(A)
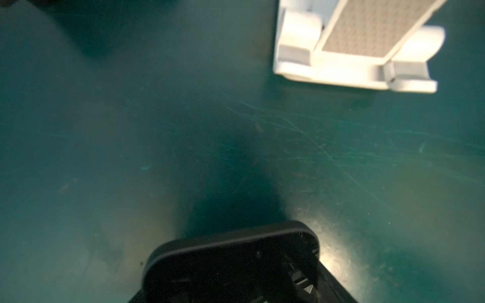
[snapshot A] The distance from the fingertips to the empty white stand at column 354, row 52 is 11.4 centimetres.
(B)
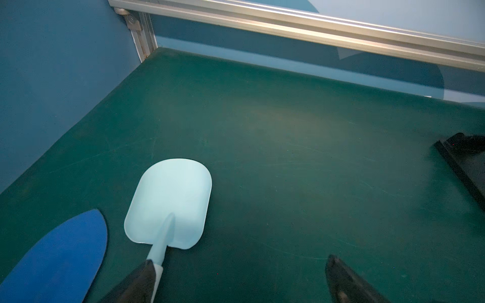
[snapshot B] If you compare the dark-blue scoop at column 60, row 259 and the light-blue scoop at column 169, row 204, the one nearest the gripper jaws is the light-blue scoop.
